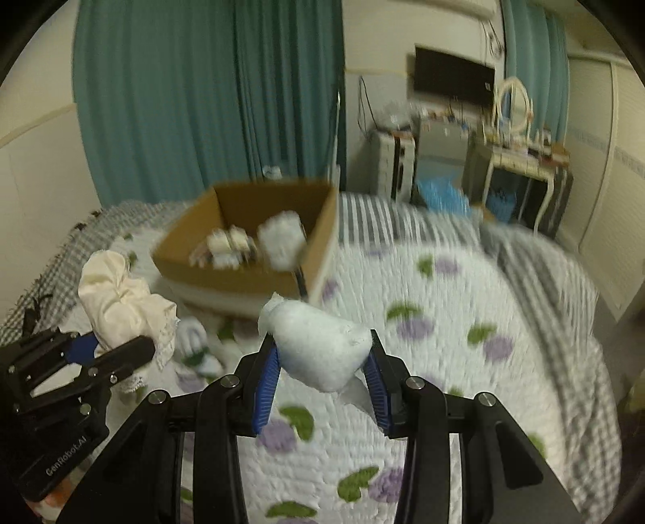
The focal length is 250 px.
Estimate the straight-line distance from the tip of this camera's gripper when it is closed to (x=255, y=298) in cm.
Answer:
15.4

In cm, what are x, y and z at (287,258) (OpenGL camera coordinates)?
(-4.3, 1.7, -30.6)

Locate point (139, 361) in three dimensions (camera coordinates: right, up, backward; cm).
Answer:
(-10.3, -5.1, -10.6)

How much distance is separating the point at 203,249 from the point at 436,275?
339mm

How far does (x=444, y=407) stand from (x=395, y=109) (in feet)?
6.54

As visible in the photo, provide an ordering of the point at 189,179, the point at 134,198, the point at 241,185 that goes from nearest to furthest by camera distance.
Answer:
1. the point at 241,185
2. the point at 134,198
3. the point at 189,179

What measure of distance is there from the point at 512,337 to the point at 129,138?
1379mm

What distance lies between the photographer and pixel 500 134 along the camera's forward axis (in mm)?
1349

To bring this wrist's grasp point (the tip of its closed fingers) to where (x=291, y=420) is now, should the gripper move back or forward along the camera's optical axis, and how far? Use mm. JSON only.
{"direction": "forward", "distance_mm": 83}

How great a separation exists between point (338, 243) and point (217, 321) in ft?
0.73

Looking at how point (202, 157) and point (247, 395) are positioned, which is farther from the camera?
point (202, 157)

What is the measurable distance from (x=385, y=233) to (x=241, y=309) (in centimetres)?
26.7

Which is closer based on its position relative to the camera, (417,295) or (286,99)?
(417,295)

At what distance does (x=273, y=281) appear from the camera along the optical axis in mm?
237

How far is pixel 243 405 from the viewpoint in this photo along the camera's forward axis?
0.07 meters

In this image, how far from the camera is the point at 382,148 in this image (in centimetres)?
145.1

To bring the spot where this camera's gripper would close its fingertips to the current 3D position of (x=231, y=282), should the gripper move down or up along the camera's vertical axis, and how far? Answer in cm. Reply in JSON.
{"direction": "up", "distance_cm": 2.5}

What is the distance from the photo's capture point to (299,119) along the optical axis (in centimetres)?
172.9

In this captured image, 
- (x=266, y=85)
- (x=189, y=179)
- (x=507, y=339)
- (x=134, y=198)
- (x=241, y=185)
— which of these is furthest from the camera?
(x=266, y=85)

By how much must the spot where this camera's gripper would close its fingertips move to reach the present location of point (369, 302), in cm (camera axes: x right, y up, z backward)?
(5.9, -0.4, -18.6)

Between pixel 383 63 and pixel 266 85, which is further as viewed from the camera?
pixel 266 85

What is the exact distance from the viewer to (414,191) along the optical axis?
62.74 inches

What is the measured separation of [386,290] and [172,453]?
0.31 m

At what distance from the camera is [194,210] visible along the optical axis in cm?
33.4

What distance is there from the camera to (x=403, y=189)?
161.5 cm

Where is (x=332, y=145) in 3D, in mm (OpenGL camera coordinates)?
(81, 1010, -1817)

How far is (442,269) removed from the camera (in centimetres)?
33.3
